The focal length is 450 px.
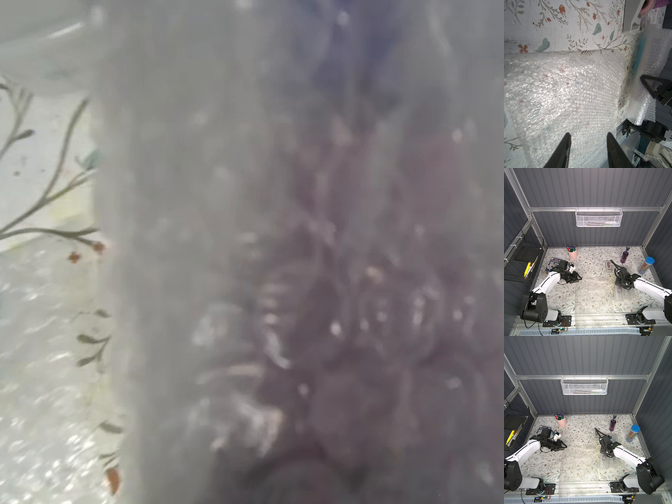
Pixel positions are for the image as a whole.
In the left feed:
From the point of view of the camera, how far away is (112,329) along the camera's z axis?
0.535 feet

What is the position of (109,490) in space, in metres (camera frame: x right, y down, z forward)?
(-0.048, 0.079, 0.169)

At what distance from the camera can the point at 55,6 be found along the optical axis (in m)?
0.14

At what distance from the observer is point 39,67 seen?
16.1 centimetres

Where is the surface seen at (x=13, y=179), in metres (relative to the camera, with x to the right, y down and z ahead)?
(-0.078, -0.022, 0.186)

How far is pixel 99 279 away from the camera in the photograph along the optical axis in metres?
0.17

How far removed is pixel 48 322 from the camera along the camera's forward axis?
0.18 metres

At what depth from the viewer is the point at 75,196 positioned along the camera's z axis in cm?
17.7

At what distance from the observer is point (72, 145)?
178 millimetres

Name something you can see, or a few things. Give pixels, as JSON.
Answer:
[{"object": "wrapped bottle", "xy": [343, 363]}]

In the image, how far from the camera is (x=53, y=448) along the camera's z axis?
177 millimetres
